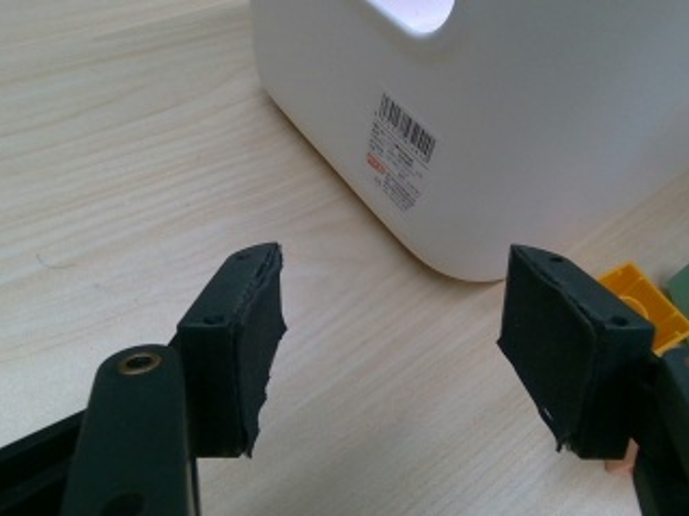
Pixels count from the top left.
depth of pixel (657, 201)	227 mm
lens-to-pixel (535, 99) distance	110 mm
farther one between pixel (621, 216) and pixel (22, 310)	Pixel (621, 216)
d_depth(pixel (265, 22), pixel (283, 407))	40 mm
